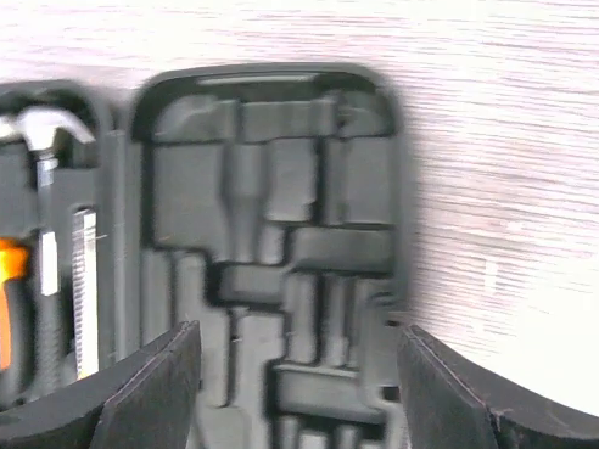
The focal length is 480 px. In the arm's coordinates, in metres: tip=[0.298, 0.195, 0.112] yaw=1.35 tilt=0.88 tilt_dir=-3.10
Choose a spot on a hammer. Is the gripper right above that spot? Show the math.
Hammer: at (38, 124)
Going straight down, the gripper lands at: (348, 310)
Gap right in the image ≈ -0.177 m
Gap up in the image ≈ 0.101 m
Image right, in the arm's axes = (cos(yaw), sin(yaw)) = (cos(1.35), sin(1.35)) = (0.219, 0.976)
Image up, in the arm's axes = (-sin(yaw), cos(yaw)) = (-0.976, 0.219)
Move = gap right × image right + gap up × image up = -0.177 × (0.219, 0.976) + 0.101 × (-0.976, 0.219) = (-0.137, -0.151) m
Goal = tip + move = (0.298, 0.195) + (-0.137, -0.151) = (0.161, 0.044) m
Distance to move = √((-0.137)² + (-0.151)²) = 0.204 m
Lined up (within 0.02 m)? 0.204 ≥ 0.02, so no
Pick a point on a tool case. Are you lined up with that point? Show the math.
Tool case: at (250, 186)
Going straight down, the gripper lands at: (348, 310)
Gap right in the image ≈ -0.054 m
Gap up in the image ≈ 0.061 m
Image right, in the arm's axes = (cos(yaw), sin(yaw)) = (cos(1.35), sin(1.35)) = (0.219, 0.976)
Image up, in the arm's axes = (-sin(yaw), cos(yaw)) = (-0.976, 0.219)
Move = gap right × image right + gap up × image up = -0.054 × (0.219, 0.976) + 0.061 × (-0.976, 0.219) = (-0.071, -0.039) m
Goal = tip + move = (0.298, 0.195) + (-0.071, -0.039) = (0.227, 0.156) m
Distance to move = √((-0.071)² + (-0.039)²) = 0.081 m
Lined up (within 0.02 m)? 0.081 ≥ 0.02, so no
